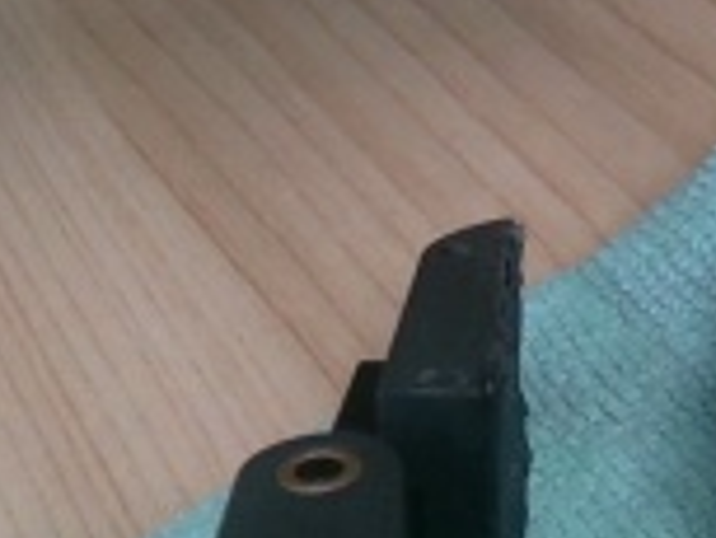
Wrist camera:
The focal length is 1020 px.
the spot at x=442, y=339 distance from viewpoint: 8 cm
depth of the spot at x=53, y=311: 14 cm
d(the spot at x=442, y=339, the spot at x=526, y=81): 7 cm
